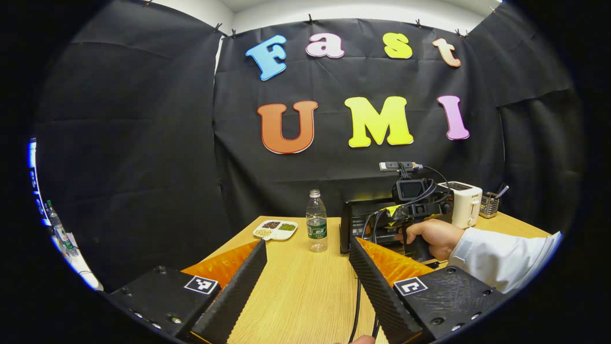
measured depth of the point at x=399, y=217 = 26.7 cm
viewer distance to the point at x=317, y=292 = 32.7 cm
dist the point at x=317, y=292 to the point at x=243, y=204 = 70.2 cm
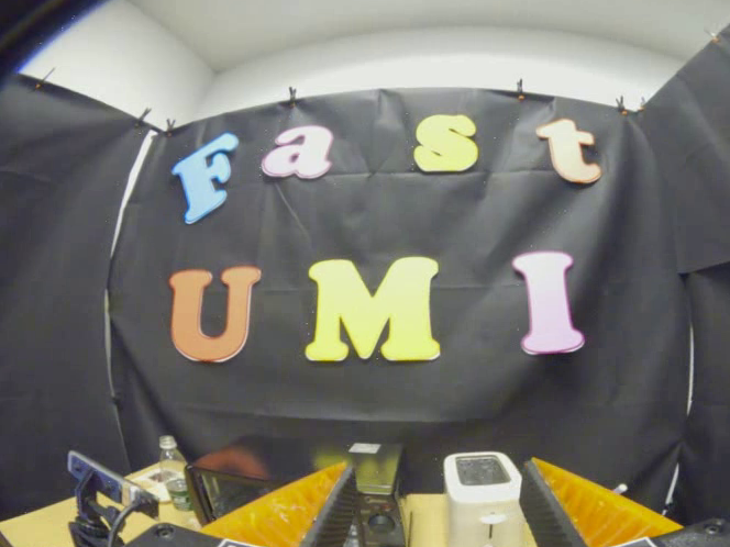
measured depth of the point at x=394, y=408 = 82.7 cm
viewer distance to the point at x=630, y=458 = 62.4 cm
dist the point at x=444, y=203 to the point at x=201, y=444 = 109.1 cm
